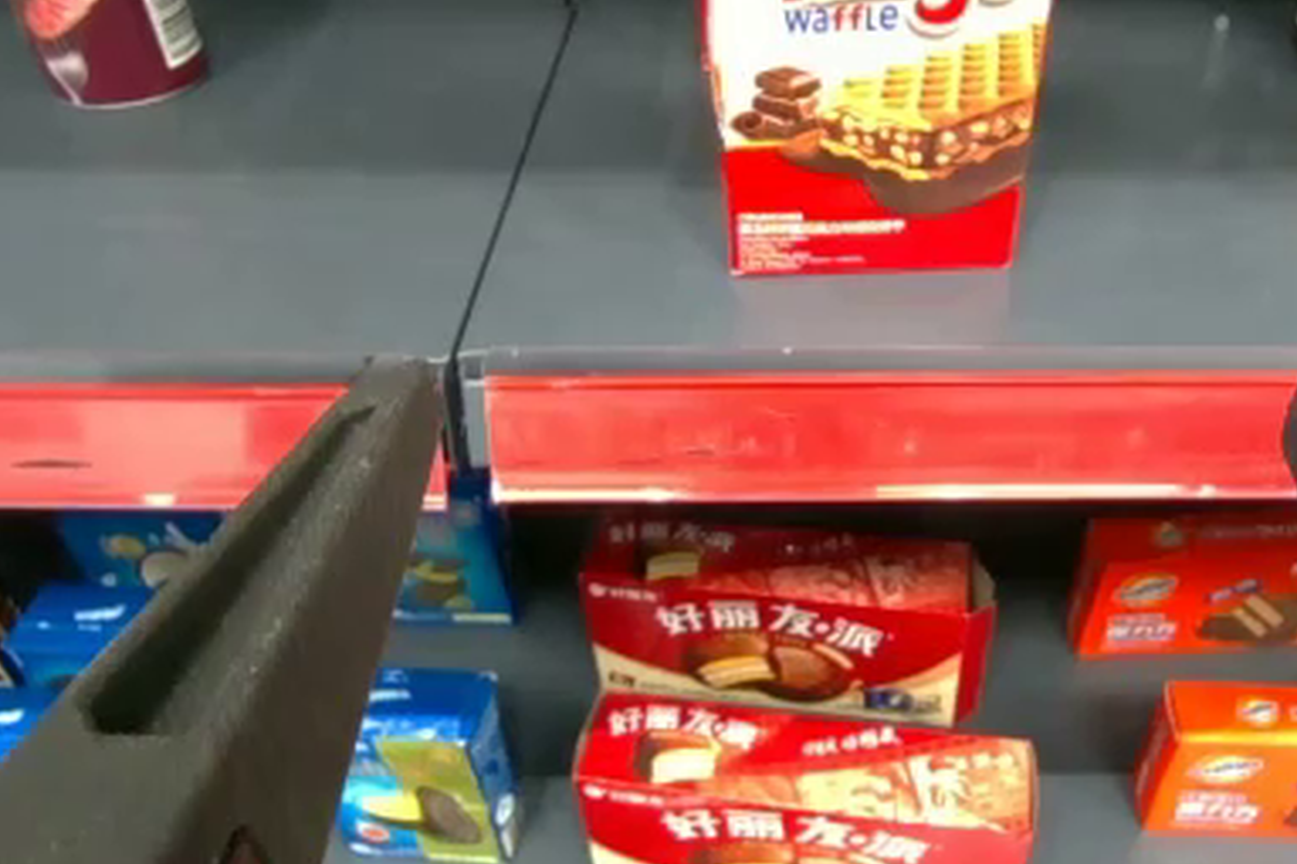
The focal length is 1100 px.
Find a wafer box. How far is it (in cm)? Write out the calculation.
Location: (878, 49)
Edge pixels: (706, 50), (1044, 50)
Span in pixels = 1044 − 706 = 338 px
Actual span ≈ 9.8 cm
Distance = focal length × actual span ÷ span in pixels = 1100 × 9.8 ÷ 338 = 31.9 cm
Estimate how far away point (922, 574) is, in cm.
63.0
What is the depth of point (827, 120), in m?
0.331
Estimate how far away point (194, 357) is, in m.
0.345
